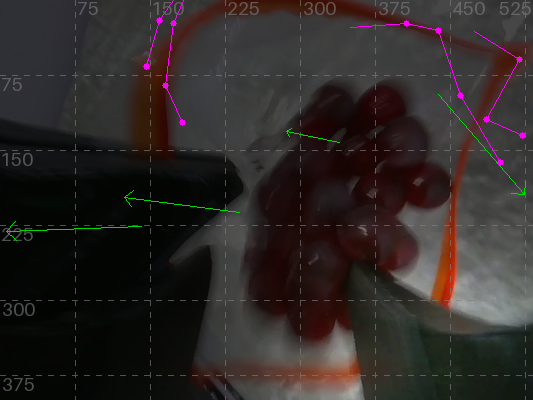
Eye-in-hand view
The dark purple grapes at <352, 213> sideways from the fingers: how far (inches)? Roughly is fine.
right: 1 in

